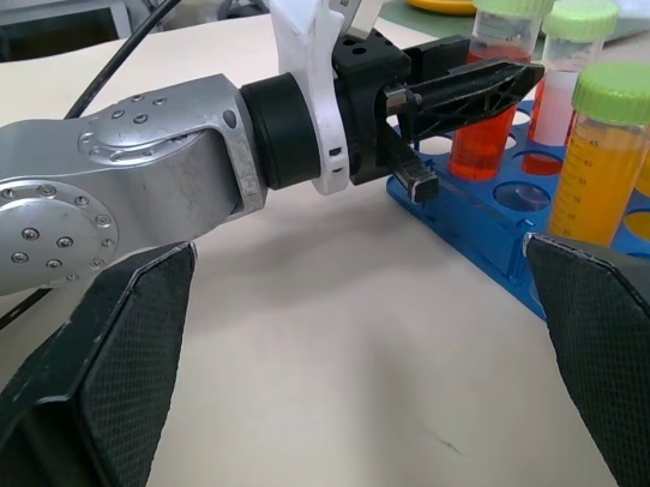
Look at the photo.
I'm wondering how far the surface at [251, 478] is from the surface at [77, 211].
approx. 4.5 in
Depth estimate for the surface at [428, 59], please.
approx. 8.9 in
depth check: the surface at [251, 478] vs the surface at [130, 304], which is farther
the surface at [251, 478]
